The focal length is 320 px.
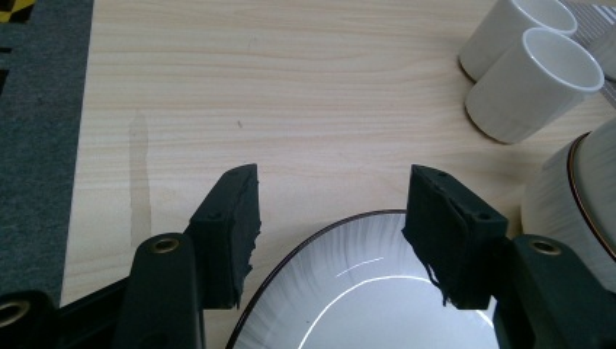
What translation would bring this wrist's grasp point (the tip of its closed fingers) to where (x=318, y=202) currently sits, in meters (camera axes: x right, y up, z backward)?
(-0.003, -0.010, -0.080)

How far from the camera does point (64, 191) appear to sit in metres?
0.754

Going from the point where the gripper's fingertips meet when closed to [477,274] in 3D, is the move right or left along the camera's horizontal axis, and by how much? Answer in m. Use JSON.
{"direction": "right", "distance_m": 0.031}

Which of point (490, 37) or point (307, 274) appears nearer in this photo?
point (307, 274)

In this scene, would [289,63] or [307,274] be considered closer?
[307,274]

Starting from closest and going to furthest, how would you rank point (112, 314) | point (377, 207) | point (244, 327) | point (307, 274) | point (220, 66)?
point (112, 314), point (244, 327), point (307, 274), point (377, 207), point (220, 66)

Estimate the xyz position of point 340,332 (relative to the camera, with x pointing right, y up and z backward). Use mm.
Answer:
(16, -77, -154)

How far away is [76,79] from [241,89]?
3.134 feet

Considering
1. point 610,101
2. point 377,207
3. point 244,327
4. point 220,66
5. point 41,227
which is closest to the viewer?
point 244,327

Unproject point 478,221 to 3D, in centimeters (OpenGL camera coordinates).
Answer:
(3.8, -1.0, -7.0)

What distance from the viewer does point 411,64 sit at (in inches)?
11.30

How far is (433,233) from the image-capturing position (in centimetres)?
8.7

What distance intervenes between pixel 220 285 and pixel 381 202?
5.71 inches

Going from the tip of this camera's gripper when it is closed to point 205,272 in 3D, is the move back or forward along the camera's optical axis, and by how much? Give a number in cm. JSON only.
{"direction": "back", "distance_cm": 3.7}

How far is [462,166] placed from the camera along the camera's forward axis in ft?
0.782

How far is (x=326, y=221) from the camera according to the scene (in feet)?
0.618

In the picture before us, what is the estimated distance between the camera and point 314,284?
14.5 centimetres

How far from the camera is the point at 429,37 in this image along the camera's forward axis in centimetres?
31.7

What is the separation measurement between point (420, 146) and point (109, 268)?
21.2 cm

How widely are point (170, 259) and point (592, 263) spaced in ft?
0.615

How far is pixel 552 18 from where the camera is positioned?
262 millimetres

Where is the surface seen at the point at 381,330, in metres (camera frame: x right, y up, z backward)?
(0.038, -0.079, -0.160)

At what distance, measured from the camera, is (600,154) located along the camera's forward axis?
0.512ft

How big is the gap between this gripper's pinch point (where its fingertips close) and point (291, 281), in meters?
0.046

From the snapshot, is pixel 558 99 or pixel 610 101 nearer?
pixel 558 99

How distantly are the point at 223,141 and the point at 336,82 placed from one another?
10.6 centimetres

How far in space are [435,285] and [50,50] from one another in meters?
1.221
